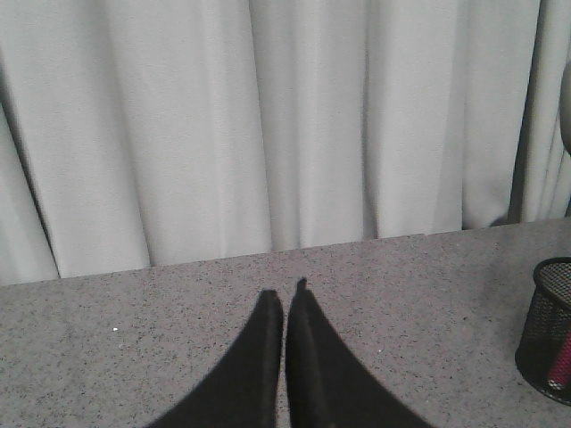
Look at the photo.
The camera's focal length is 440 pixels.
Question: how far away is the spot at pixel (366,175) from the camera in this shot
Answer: 61.1 centimeters

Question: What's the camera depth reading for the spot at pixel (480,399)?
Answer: 38.1 centimeters

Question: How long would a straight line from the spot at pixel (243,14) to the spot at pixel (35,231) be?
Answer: 33.8 centimeters

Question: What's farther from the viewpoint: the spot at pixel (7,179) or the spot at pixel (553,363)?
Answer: The spot at pixel (7,179)

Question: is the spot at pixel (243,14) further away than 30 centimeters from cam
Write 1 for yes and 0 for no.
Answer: 1

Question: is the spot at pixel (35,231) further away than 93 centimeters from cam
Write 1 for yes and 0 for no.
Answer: 0

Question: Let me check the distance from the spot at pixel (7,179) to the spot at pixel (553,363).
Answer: 55.7 centimeters

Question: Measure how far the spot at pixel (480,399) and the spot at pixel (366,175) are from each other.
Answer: 31.2 centimeters

